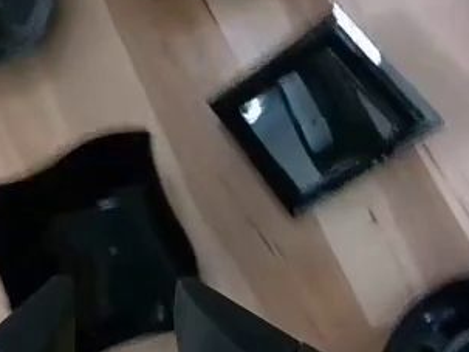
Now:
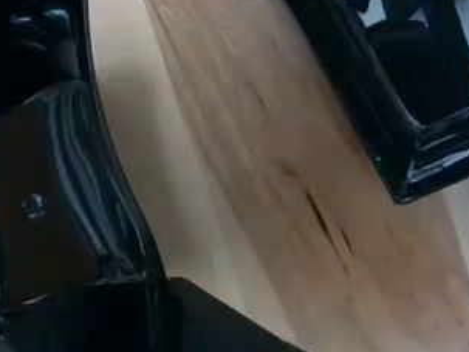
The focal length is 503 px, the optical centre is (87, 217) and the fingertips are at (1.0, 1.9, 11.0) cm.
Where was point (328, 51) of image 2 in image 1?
[259, 162]
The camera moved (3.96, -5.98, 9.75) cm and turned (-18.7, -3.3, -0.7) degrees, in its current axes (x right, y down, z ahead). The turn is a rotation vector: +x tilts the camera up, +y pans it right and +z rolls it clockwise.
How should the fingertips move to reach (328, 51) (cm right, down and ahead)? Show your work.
In image 1: (259, 162)
Lens distortion: small
Without the rotation = (259, 162) rotated by (18.7, 3.3, 0.7) degrees = (313, -18)
Disparity in y = -18 - 51 = -69 px
Pixels from centre = -18 - 217 = -235 px
Depth = (focal length * move down - pixels from centre * move ahead) / disparity = (503 * (-5.98) - (-235) * 9.75) / (-69) = (-3007.94 - (-2291.25)) / (-69) = -716.69 / (-69) = 10.4 cm
Right of the camera = (x - centre x) * depth / focal length = (328 - 87) * 10.4 / 503 = 5.0 cm
Down from the camera = (y - centre y) * depth / focal length = (51 - 217) * 10.4 / 503 = -3.4 cm
Offset = (right, down, depth) - fingertips = (5.0, -3.4, 10.4) - (1.0, 1.9, 11.0) = (4.0, -5.3, -0.6) cm
Between the fingers? no
